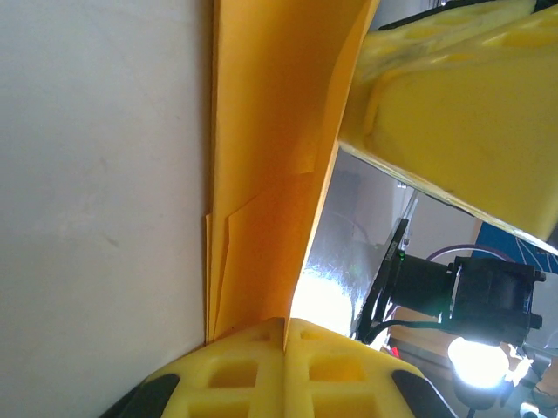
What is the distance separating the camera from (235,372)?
7.2cm

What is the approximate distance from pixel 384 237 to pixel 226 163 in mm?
301

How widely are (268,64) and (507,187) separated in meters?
0.049

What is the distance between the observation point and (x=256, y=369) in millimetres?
69

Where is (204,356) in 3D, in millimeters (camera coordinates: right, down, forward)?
(-15, 30, 70)

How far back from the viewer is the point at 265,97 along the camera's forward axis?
67 mm

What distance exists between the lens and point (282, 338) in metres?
0.077

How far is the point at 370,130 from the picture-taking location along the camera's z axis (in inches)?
2.48

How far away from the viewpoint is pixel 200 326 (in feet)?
0.243

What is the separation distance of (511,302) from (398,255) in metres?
0.122

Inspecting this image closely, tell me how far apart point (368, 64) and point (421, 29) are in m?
0.026

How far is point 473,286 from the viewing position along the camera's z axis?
35.5 centimetres

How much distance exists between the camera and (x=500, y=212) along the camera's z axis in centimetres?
6.2

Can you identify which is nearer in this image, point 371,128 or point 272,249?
point 371,128

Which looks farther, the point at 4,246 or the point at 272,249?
the point at 272,249

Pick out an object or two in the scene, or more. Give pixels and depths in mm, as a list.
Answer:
- paper (271, 174): 76 mm

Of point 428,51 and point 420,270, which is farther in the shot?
point 420,270

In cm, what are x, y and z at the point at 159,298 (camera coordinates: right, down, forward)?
(-2.1, 1.6, 6.1)
